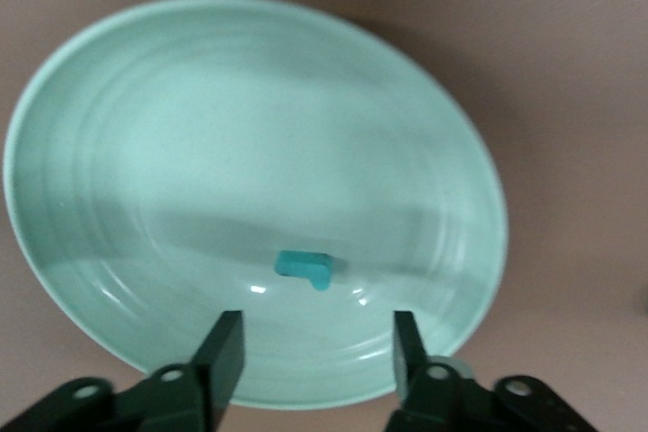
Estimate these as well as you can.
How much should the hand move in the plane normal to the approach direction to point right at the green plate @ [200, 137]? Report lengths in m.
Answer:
0.048 m to the left, 0.073 m up
